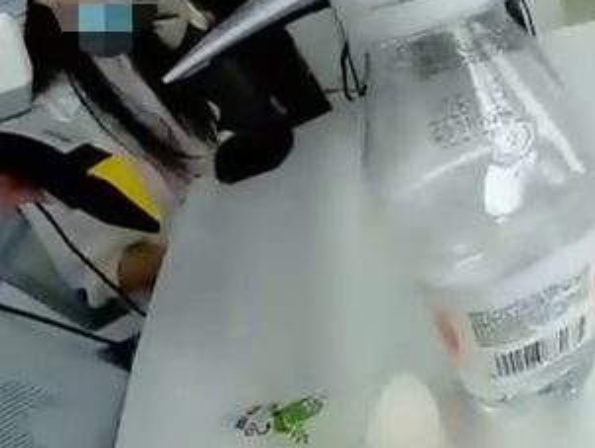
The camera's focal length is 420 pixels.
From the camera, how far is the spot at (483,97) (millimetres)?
That's 64mm.
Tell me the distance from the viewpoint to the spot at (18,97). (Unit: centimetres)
19.3cm from the camera.
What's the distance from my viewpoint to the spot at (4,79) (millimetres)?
The depth is 179mm.
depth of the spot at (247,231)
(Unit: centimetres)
Maybe 35.9cm.
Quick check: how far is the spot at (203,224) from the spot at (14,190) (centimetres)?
The distance is about 21.3cm.
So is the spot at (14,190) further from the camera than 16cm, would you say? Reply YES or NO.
YES
